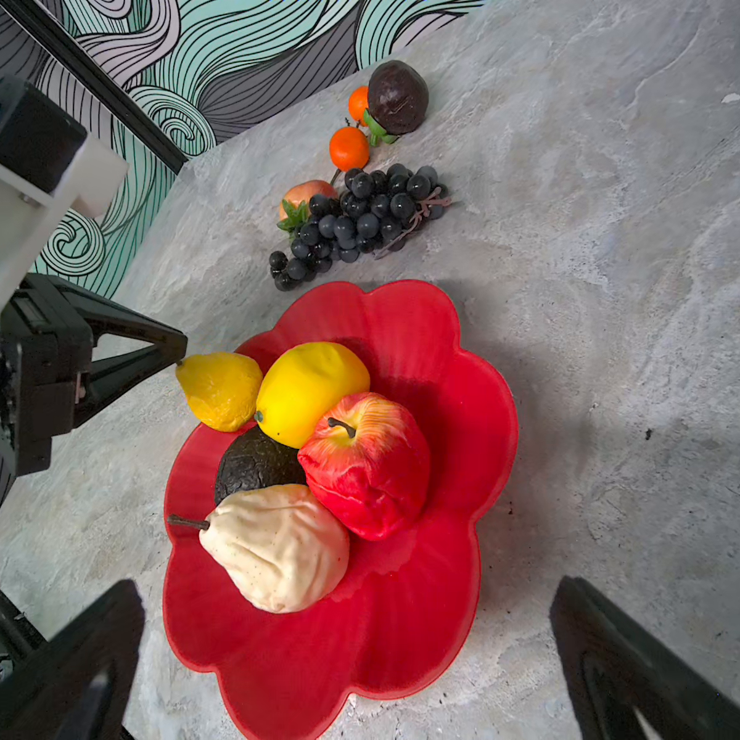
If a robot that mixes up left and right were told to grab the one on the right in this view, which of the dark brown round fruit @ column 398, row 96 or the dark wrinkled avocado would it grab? the dark wrinkled avocado
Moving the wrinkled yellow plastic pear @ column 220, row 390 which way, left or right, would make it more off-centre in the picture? left
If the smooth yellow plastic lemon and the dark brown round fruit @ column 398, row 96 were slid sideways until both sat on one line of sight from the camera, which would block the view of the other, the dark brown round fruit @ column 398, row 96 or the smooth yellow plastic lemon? the smooth yellow plastic lemon
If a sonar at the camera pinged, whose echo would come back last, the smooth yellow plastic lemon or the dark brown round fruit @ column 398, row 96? the dark brown round fruit
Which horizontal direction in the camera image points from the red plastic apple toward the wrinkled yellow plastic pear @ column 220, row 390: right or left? left
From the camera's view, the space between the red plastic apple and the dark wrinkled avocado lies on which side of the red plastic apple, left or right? left
